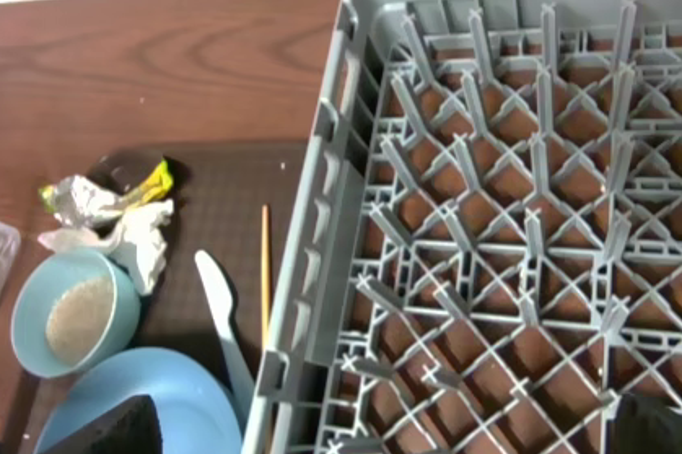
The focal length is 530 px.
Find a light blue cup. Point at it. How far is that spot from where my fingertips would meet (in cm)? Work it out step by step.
Where the fingertips would meet: pixel (389, 438), depth ≈ 9.5 cm
Light blue cup: pixel (75, 266), depth ≈ 50.9 cm
Forward = object depth - fingertip depth = 50.9 - 9.5 = 41.4 cm
Right of the fingertips ≈ -30.5 cm
Down from the fingertips ≈ -1.4 cm
Total distance = √(forward² + right² + down²) = √(41.4² + (-30.5)² + (-1.4)²) = 51.4 cm
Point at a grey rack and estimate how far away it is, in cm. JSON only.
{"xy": [516, 142], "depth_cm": 44.2}
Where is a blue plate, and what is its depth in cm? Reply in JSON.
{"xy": [147, 370], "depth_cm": 44.4}
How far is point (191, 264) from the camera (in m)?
0.505
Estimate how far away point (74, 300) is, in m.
0.517
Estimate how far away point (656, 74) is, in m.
0.419
